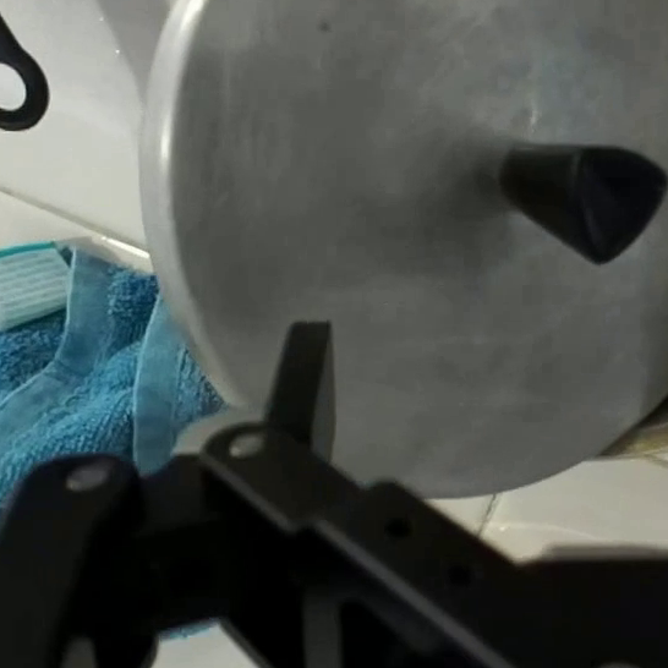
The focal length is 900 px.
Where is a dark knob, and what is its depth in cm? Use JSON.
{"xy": [586, 191], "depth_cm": 16.7}
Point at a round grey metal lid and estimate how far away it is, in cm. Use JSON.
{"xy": [461, 1], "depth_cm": 18.2}
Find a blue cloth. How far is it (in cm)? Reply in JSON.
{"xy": [76, 384], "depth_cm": 30.5}
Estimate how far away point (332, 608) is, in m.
0.10
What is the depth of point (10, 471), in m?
0.28
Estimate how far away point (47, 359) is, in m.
0.32
